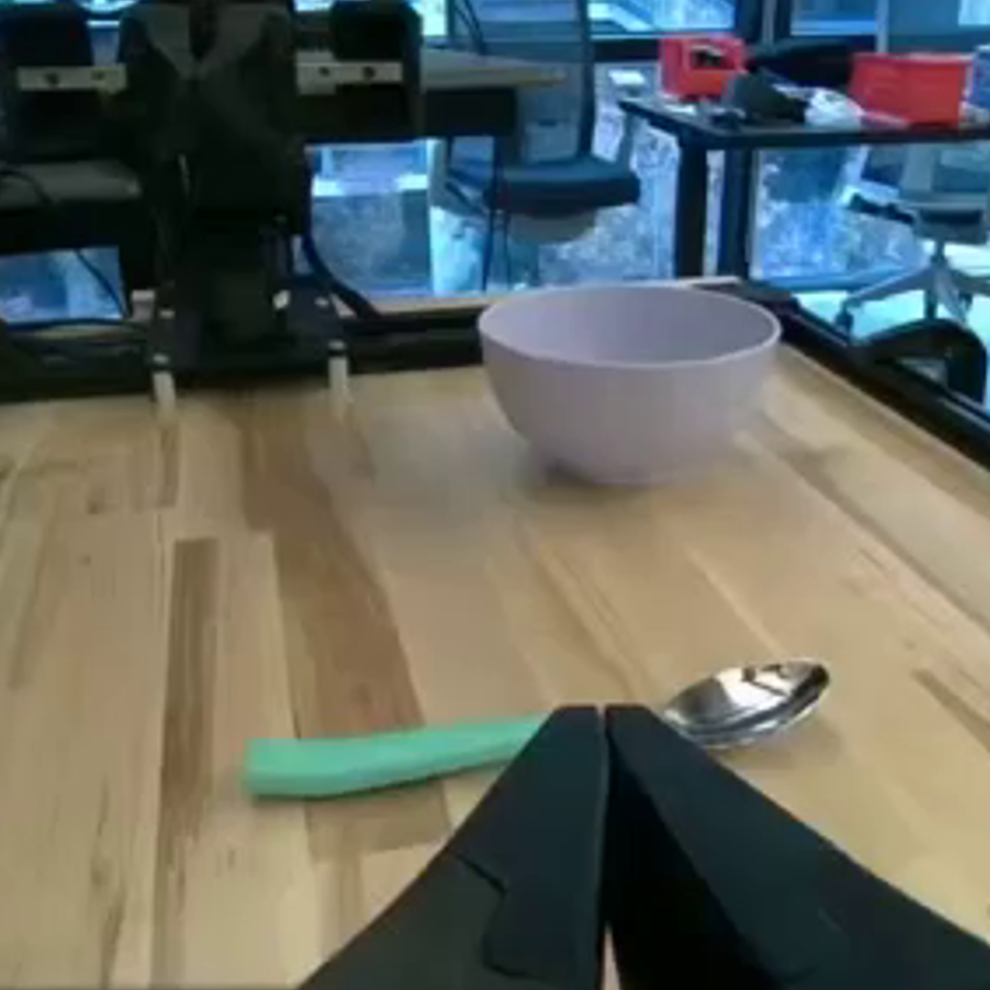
| the bowl at pixel [648, 379] physical width | 5.0 in. |
| the bowl at pixel [648, 379] depth | 20.3 in. |
